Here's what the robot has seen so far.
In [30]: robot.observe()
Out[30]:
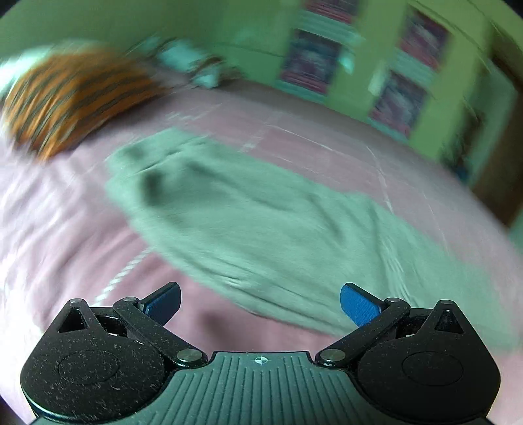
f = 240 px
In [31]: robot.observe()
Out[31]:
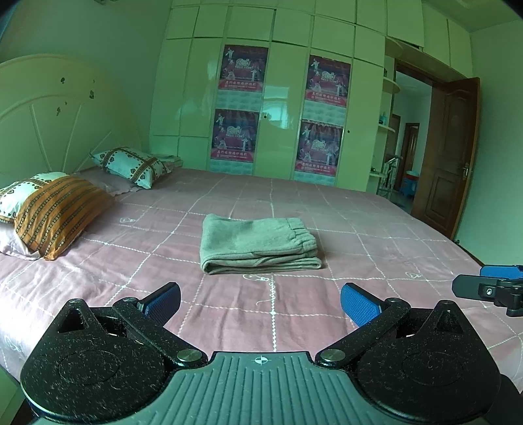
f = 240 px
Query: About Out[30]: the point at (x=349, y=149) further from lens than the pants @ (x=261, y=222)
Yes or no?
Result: Yes
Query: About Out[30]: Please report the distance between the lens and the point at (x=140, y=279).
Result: The point at (x=140, y=279) sits about 14.3 cm away.
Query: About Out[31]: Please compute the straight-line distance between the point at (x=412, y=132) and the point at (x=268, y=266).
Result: It's about 573.6 cm.
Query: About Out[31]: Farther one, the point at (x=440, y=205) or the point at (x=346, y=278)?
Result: Looks like the point at (x=440, y=205).
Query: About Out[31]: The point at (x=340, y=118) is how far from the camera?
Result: Approximately 191.4 cm.
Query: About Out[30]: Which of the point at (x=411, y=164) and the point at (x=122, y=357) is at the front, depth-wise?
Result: That's the point at (x=122, y=357).
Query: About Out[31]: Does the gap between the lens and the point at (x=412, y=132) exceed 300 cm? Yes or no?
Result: Yes
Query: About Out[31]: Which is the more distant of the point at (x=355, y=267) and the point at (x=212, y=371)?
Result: That's the point at (x=355, y=267).
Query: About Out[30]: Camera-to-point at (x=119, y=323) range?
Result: 7.9 cm.
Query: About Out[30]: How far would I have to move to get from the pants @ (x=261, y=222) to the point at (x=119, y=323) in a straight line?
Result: Around 15.5 cm.
